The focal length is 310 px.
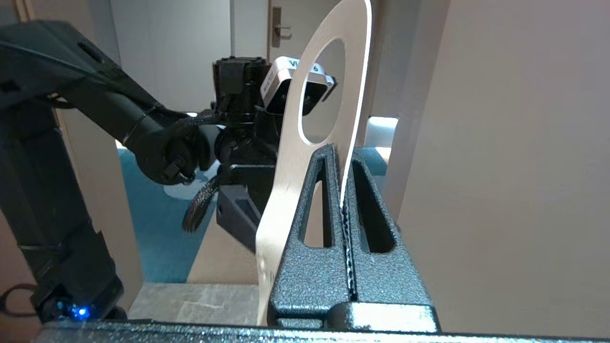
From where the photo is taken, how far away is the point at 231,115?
298 mm

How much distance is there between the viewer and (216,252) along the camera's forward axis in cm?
125.8

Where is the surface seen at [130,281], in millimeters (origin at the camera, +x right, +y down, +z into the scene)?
(-578, 362, 1009)

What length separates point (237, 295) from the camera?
1030mm

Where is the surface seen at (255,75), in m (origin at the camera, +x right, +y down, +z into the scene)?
(-0.047, -0.090, 0.288)

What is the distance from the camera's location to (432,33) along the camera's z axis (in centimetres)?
72.9

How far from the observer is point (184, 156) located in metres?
0.306

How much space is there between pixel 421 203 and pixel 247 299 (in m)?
0.646

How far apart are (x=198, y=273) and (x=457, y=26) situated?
1108mm

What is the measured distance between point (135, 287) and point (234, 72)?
1.023 metres

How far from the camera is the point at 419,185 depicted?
0.750m

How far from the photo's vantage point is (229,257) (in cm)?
123.2

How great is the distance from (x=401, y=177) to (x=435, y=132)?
0.843ft

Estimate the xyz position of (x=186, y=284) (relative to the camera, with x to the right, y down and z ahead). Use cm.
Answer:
(-42.3, 39.8, 108.7)

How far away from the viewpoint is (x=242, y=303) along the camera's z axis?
0.994 m

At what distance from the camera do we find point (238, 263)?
119.5 cm
